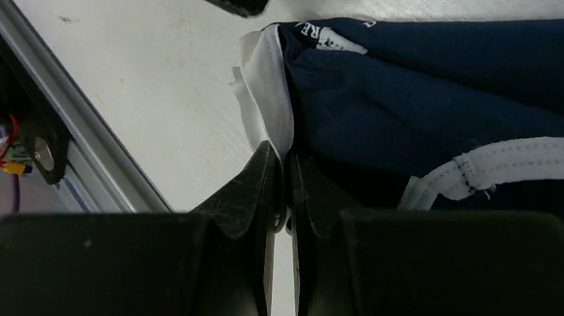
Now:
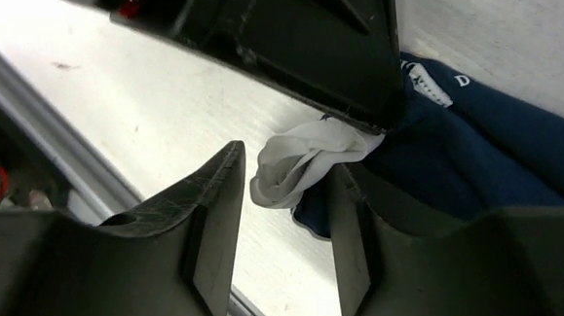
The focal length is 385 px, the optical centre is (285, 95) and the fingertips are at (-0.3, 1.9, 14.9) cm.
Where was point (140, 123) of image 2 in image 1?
[125, 75]
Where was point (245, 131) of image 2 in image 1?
[210, 83]
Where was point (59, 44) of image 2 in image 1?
out of view
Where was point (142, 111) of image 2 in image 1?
[127, 63]
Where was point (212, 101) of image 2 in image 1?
[183, 53]
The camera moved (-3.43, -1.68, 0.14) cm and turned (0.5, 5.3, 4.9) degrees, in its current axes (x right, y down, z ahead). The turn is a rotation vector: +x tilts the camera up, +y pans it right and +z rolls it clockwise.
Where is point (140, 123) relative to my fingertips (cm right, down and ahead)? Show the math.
Same point in image 1: (125, 75)
Lens distortion: small
With the camera's turn undone = (125, 75) rotated by (-0.5, -5.3, -4.9) degrees = (80, 93)
Disparity in x = 80 − 140 = -60 px
Pixels from centre = 80 − 285 = -205 px
Depth = (focal length × move right − pixels from centre × move ahead) / disparity = (385 × (-3.43) − (-205) × 0.14) / (-60) = (-1320.55 − (-28.7)) / (-60) = -1291.85 / (-60) = 21.5 cm
Right of the camera = (x − centre x) × depth / focal length = (140 − 285) × 21.5 / 385 = -8.1 cm
Down from the camera = (y − centre y) × depth / focal length = (123 − 95) × 21.5 / 385 = 1.6 cm
From the fingertips = (right, down, depth) − fingertips = (-8.1, 1.6, 21.5) − (-0.3, 1.9, 14.9) = (-7.8, -0.3, 6.6) cm
Between the fingers? no
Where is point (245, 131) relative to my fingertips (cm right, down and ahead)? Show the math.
Same point in image 1: (210, 83)
Lens distortion: small
With the camera's turn undone = (210, 83) rotated by (-0.5, -5.3, -4.9) degrees = (172, 94)
Disparity in x = 172 − 245 = -73 px
Pixels from centre = 172 − 285 = -113 px
Depth = (focal length × move right − pixels from centre × move ahead) / disparity = (385 × (-3.43) − (-113) × 0.14) / (-73) = (-1320.55 − (-15.82)) / (-73) = -1304.73 / (-73) = 17.9 cm
Right of the camera = (x − centre x) × depth / focal length = (245 − 285) × 17.9 / 385 = -1.9 cm
Down from the camera = (y − centre y) × depth / focal length = (131 − 95) × 17.9 / 385 = 1.7 cm
From the fingertips = (right, down, depth) − fingertips = (-1.9, 1.7, 17.9) − (-0.3, 1.9, 14.9) = (-1.6, -0.2, 3.0) cm
Between the fingers? no
